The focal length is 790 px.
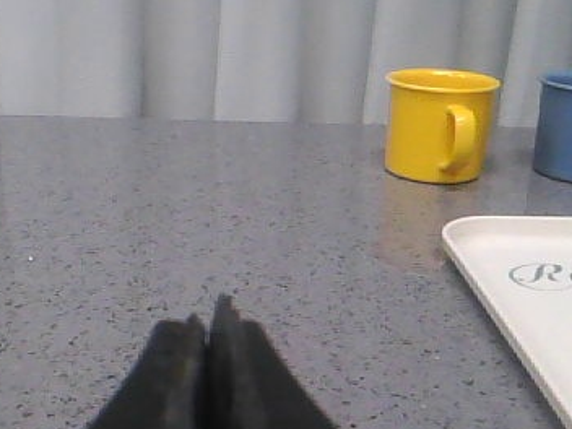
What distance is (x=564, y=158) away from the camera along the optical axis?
0.578 m

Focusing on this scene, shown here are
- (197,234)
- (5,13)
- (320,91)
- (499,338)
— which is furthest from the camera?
(320,91)

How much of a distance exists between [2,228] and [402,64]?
0.401 m

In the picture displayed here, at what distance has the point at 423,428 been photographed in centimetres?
28.7

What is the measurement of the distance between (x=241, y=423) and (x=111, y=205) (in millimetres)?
414

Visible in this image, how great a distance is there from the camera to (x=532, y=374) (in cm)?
31.0

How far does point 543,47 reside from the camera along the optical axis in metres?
0.715

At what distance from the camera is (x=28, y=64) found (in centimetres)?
68.2

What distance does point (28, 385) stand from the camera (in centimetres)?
29.6

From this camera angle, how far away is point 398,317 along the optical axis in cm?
36.8

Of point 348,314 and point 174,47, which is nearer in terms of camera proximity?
point 348,314

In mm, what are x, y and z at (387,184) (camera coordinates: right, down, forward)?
(70, -21, 558)

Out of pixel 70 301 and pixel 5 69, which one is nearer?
pixel 70 301

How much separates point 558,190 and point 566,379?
0.263 m

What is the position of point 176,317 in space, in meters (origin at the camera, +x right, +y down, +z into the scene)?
(-0.049, 0.046, 0.356)

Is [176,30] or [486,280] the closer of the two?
[486,280]

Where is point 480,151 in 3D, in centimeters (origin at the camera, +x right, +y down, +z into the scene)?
(13.2, -4.3, 56.0)

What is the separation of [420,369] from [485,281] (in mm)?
94

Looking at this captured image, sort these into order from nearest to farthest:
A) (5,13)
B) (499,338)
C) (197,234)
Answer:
(499,338) → (197,234) → (5,13)

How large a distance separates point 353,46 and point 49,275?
0.409 m

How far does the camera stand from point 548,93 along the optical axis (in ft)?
1.915

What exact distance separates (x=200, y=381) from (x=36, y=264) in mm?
316

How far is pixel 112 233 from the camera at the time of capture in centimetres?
44.5
